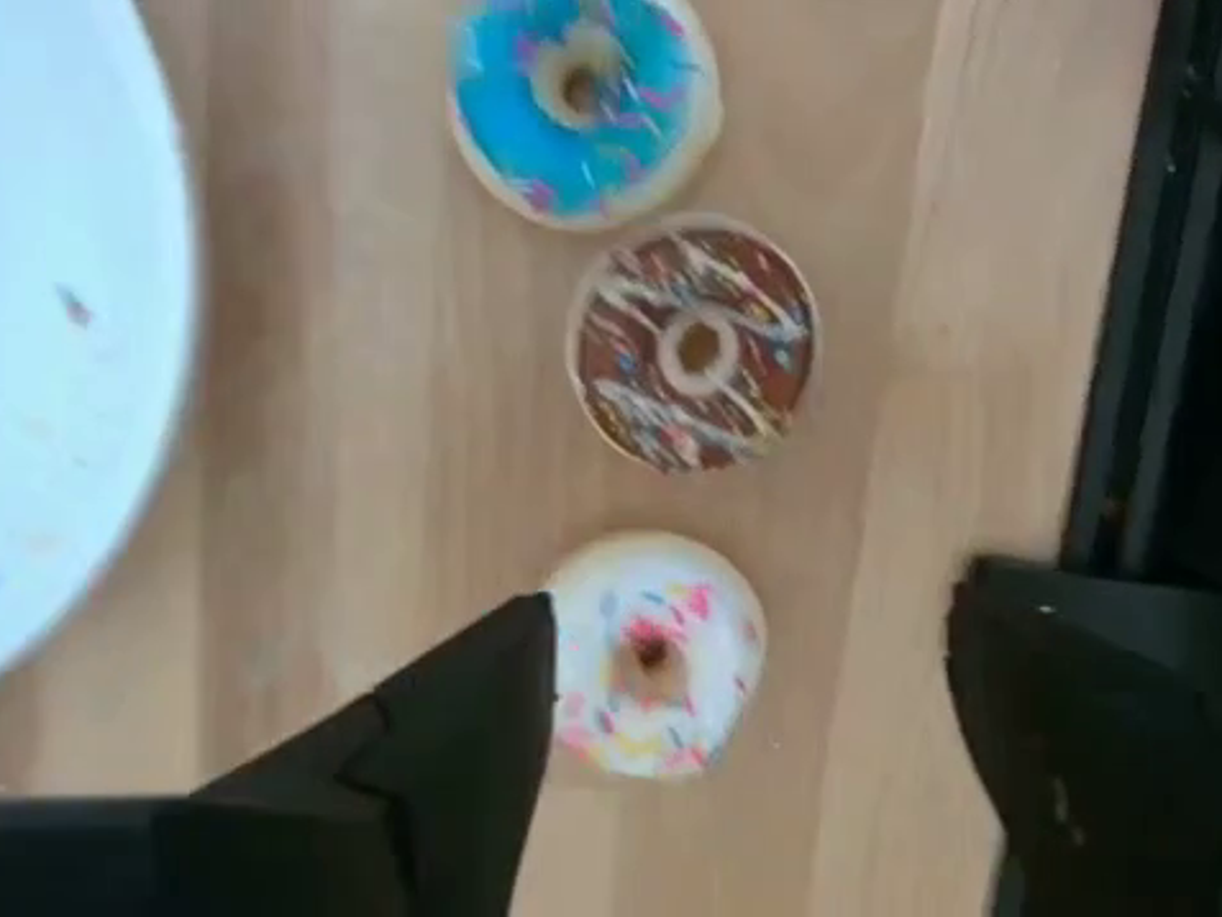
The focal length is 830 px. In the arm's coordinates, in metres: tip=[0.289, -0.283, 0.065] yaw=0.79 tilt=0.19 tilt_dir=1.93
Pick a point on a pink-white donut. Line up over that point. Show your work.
Pink-white donut: at (649, 654)
Going straight down, the gripper lands at: (691, 500)
Gap right in the picture ≈ -0.009 m
Gap up in the picture ≈ -0.030 m
Picture right, in the arm's axes = (cos(yaw), sin(yaw)) = (cos(0.79), sin(0.79)) = (0.704, 0.710)
Picture up, in the arm's axes = (-sin(yaw), cos(yaw)) = (-0.710, 0.704)
Move = gap right × picture right + gap up × picture up = -0.009 × (0.704, 0.710) + (-0.030) × (-0.710, 0.704) = (0.015, -0.028) m
New position = tip + move = (0.289, -0.283) + (0.015, -0.028) = (0.304, -0.311) m
Length of the move = √(0.015² + (-0.028)²) = 0.032 m
Lined up before moving (within 0.02 m)? 0.032 ≥ 0.02, so no
